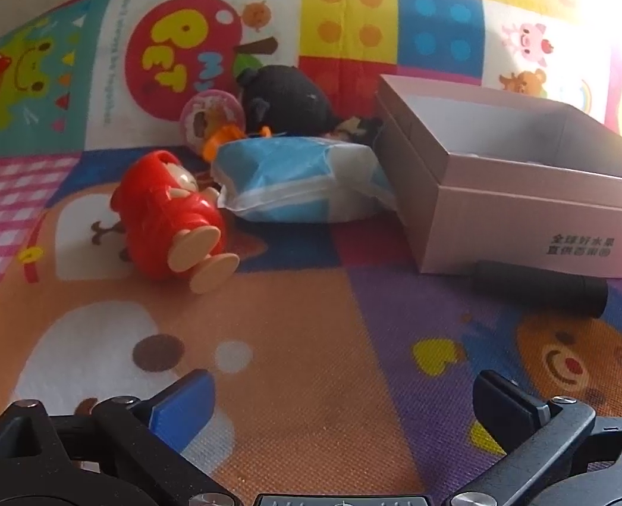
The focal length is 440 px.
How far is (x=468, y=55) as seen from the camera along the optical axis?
42.0cm

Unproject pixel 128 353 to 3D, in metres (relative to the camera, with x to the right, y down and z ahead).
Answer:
(-0.079, 0.043, 0.177)

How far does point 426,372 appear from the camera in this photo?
6.92 inches

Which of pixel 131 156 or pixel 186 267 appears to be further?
pixel 131 156

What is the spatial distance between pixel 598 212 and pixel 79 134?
0.41 m

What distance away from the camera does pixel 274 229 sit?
0.27 m

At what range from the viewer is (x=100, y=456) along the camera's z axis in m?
0.08

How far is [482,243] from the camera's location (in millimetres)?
221

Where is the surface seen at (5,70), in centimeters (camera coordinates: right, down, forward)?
(-31.6, -18.7, 34.7)

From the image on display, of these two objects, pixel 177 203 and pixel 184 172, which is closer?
pixel 177 203

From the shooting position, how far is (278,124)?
0.32 metres

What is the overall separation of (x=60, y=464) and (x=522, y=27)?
54.4cm

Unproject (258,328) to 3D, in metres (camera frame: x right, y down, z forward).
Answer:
(-0.023, 0.033, 0.195)

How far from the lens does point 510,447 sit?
10.3cm

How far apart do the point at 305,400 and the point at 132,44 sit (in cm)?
36.9

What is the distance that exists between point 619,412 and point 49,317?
0.27 m

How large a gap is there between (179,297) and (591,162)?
352 mm

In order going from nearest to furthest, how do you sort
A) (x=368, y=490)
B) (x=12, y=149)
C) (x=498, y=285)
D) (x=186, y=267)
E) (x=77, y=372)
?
1. (x=368, y=490)
2. (x=77, y=372)
3. (x=186, y=267)
4. (x=498, y=285)
5. (x=12, y=149)

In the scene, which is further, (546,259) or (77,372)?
(546,259)

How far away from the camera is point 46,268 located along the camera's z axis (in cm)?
22.1

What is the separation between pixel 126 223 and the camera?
210 mm

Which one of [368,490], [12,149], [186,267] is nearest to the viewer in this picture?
[368,490]

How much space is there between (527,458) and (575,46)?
54.7cm
